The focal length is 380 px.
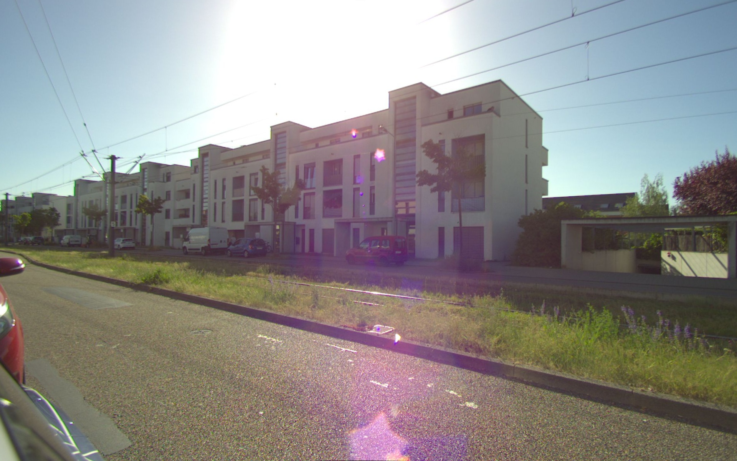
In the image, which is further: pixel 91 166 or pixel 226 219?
pixel 226 219

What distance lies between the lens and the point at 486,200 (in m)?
25.7

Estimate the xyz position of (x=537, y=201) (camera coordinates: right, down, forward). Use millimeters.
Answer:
(15340, -2396, 33602)

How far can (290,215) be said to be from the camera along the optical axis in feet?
127

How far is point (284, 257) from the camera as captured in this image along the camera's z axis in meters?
29.8

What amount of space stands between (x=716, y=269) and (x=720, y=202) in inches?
158

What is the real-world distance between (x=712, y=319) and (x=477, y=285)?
20.6ft

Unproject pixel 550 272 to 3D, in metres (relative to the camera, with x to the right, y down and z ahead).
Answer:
(8.92, 2.01, 18.20)

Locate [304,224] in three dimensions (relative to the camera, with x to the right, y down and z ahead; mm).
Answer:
(-5640, -426, 37277)

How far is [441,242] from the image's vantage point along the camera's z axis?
27.9 metres

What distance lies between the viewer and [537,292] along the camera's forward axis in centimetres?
1134

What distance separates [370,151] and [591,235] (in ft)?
57.0

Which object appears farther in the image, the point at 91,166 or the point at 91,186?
the point at 91,186

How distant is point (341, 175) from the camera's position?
34.4 meters

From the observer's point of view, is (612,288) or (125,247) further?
(125,247)

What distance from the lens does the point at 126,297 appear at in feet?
30.3

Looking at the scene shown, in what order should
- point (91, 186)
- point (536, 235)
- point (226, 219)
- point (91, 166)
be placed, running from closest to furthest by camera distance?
point (536, 235) < point (91, 166) < point (226, 219) < point (91, 186)

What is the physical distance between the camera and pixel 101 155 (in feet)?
87.1

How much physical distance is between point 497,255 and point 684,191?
14.1 m

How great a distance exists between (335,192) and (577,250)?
824 inches

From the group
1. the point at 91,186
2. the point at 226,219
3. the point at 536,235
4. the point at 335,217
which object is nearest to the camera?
the point at 536,235

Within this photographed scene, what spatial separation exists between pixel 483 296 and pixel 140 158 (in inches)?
1087

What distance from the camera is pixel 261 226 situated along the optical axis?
3652 cm
